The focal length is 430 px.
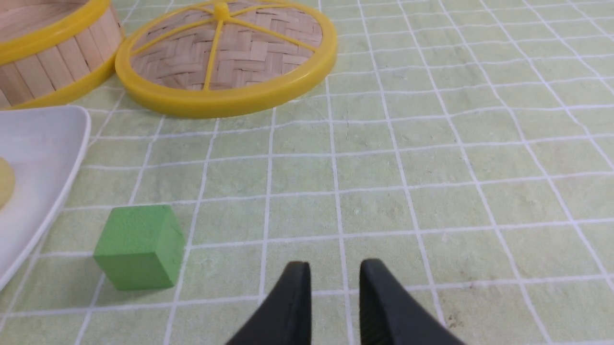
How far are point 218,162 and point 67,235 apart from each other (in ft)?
0.366

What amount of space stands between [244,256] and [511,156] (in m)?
0.203

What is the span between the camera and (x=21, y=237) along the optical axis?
283mm

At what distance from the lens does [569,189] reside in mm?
292

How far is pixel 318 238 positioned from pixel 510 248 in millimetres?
115

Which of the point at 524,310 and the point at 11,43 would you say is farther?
the point at 11,43

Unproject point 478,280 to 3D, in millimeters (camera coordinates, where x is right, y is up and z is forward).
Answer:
(91, -56, 245)

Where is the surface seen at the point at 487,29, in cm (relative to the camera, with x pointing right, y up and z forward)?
(18.3, 16.2, 46.9)

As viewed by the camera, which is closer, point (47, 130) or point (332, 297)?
point (332, 297)

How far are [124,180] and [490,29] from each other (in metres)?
0.395

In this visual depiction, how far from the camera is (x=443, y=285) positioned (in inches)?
9.61

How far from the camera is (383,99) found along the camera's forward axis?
38.3 cm

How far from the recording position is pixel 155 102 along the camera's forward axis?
38.1 cm

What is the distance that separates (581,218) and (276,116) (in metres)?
0.238

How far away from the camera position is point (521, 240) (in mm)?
264

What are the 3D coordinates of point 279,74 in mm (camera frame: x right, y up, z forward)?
(-32, 94, 388)

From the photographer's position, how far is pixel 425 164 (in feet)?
1.046

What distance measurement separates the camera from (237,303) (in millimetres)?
244

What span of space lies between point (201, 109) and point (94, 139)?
0.091 metres

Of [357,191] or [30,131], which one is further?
[30,131]

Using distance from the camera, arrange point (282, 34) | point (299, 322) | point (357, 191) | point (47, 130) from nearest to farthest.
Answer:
1. point (299, 322)
2. point (357, 191)
3. point (47, 130)
4. point (282, 34)

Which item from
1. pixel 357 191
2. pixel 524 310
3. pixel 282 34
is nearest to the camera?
pixel 524 310

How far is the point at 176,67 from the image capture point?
394 mm
